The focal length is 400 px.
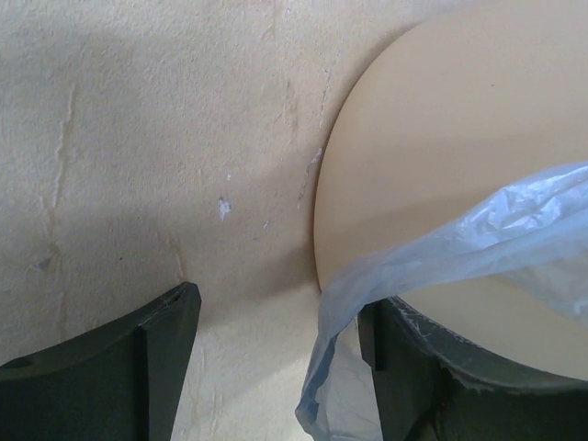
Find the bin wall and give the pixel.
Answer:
[477, 110]

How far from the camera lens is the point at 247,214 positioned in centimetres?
16.4

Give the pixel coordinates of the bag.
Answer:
(550,220)

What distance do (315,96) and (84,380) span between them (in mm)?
144

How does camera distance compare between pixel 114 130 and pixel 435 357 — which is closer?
pixel 435 357

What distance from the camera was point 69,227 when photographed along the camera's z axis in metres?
0.121

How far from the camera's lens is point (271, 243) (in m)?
0.176

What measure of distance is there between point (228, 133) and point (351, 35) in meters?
0.083

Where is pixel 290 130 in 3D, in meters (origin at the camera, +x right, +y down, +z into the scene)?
(-0.001, -0.039, 0.172)

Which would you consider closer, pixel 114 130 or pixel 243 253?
pixel 114 130

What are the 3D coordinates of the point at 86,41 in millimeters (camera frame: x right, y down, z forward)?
(-60, -52, 116)

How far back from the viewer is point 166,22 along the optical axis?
0.130m

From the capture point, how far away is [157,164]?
0.136 meters

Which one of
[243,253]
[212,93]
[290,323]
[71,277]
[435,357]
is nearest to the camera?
[435,357]

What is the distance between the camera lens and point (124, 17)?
12.1 centimetres

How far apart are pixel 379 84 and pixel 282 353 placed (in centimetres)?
13.8

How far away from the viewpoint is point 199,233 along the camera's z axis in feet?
0.495

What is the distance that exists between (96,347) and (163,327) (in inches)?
1.22

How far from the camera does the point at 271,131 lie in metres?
0.165
